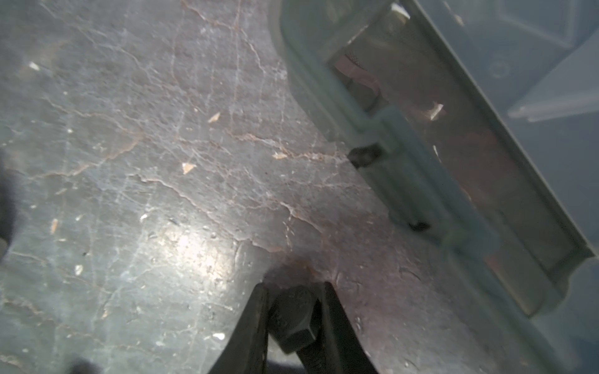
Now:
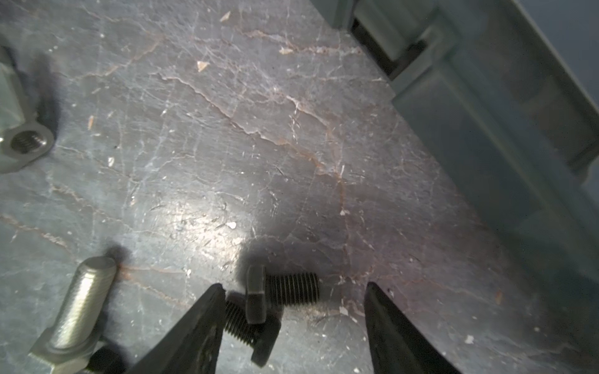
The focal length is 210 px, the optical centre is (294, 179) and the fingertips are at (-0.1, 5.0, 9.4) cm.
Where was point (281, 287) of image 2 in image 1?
out of view
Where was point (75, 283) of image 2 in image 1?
out of view
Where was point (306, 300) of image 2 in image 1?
out of view
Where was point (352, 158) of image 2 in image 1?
[348, 265]
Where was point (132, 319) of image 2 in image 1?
out of view
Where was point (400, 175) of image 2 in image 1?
[396, 281]
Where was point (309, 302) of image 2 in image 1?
out of view
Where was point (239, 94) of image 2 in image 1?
[229, 199]
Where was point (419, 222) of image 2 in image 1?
[414, 327]
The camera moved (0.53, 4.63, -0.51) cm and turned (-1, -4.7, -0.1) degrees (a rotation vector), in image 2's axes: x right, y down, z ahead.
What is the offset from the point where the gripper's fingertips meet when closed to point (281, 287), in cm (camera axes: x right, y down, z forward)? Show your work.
In image 1: out of view, so can't triangulate
Depth by eye ≈ 10.0 cm
Right of the camera ≈ -0.6 cm
Down from the camera ≈ 4.8 cm
From the fingertips = (right, down, depth) - fingertips = (-0.6, 4.8, 10.0) - (-0.1, 5.0, 9.4) = (-0.5, -0.2, 0.6) cm
Between the fingers? maybe
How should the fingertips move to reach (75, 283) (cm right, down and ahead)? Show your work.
In image 1: out of view, so can't triangulate
Depth by eye ≈ 10.2 cm
Right of the camera ≈ -10.7 cm
Down from the camera ≈ 4.8 cm
From the fingertips = (right, down, depth) - fingertips = (-10.7, 4.8, 10.2) - (-0.1, 5.0, 9.4) = (-10.6, -0.2, 0.8) cm
Between the fingers? no
